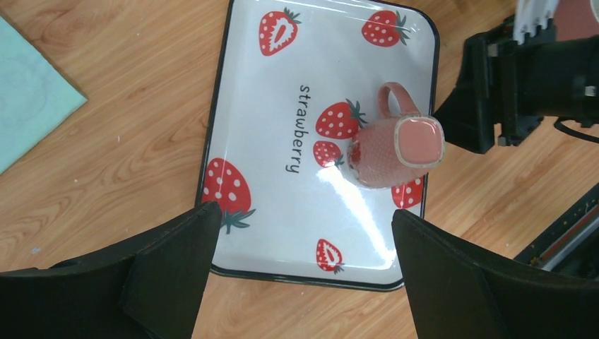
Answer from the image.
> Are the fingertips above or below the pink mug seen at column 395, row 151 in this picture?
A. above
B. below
B
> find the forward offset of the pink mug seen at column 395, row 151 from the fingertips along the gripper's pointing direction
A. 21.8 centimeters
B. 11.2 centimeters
B
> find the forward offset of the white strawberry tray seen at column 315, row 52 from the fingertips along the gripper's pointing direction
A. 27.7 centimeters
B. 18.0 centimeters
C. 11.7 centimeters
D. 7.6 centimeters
A
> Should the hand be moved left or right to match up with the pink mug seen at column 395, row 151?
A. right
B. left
A
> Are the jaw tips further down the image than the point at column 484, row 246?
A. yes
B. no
B
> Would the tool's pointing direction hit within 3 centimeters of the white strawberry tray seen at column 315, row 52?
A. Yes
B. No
B
